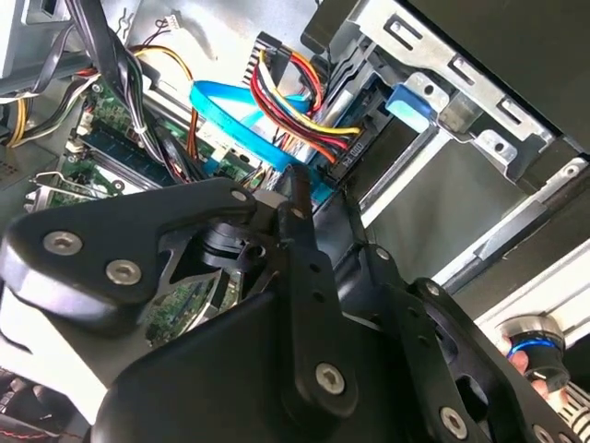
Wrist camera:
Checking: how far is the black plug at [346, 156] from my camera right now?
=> 14.3 cm.
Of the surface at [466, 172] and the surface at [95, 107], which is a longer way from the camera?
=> The surface at [95, 107].
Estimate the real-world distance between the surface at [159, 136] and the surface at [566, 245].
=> 22.8 cm.
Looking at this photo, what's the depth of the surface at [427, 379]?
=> 7.2 cm.
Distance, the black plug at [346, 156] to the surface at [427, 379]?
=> 9.0 cm.
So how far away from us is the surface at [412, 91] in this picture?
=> 13.2 cm.
